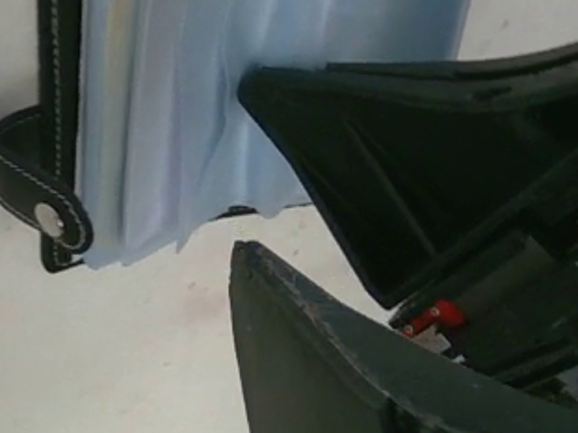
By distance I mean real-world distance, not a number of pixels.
how far pixel (x=116, y=75) from pixel (x=168, y=149)
Answer: Approx. 3.3 centimetres
Which has more distance from the camera: pixel (x=157, y=225) or pixel (x=164, y=10)?
Answer: Pixel (x=157, y=225)
Please report how much more distance separates the camera from pixel (x=289, y=223) than from pixel (x=116, y=75).
Answer: Approx. 10.7 centimetres
Pixel (x=168, y=149) is how far from the camera?
Answer: Approx. 24.5 centimetres
Distance of pixel (x=469, y=164) from camera < 50 centimetres?
Answer: Yes
